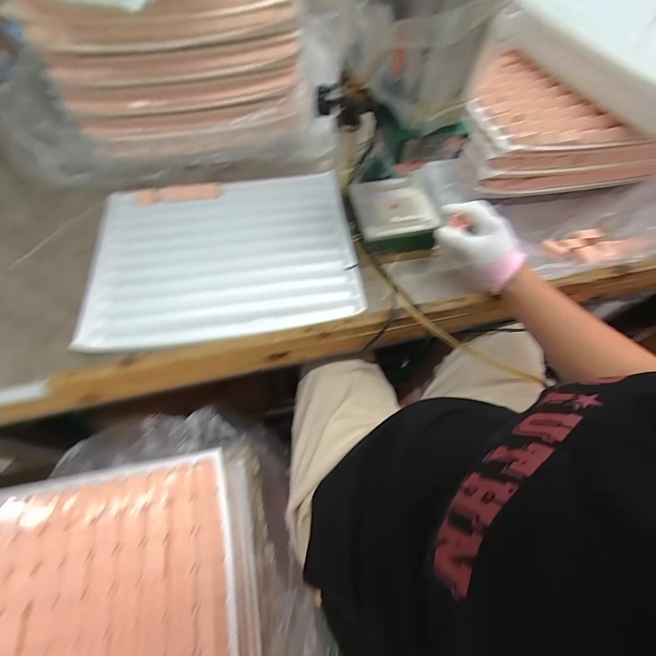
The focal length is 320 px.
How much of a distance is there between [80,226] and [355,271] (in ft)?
1.518

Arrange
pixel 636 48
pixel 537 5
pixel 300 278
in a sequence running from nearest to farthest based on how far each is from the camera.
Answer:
pixel 300 278
pixel 537 5
pixel 636 48

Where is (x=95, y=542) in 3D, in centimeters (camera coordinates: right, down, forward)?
(-27.3, 25.2, 37.7)

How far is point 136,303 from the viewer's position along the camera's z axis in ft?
1.545

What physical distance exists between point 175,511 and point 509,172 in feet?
2.317

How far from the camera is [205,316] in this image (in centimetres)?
46.2

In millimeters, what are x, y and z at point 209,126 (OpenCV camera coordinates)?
(-211, -358, 571)

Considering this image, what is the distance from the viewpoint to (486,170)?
1.733 feet

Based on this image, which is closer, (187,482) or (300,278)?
(187,482)

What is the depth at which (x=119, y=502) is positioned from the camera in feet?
1.305

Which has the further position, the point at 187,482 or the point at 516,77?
the point at 516,77

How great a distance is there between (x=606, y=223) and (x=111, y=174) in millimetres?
897

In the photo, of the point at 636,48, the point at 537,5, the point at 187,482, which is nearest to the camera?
the point at 187,482

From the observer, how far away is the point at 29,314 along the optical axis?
459 millimetres

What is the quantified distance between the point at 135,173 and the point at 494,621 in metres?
0.817

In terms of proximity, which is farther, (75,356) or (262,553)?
(262,553)

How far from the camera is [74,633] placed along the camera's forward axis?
341mm

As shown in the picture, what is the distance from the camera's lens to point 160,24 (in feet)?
1.502

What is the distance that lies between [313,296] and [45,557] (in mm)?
448

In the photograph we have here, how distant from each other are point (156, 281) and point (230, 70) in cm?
35.7

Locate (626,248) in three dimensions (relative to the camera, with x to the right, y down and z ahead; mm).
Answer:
(476, -126, 511)

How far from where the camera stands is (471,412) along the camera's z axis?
365mm

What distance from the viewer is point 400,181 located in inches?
21.59
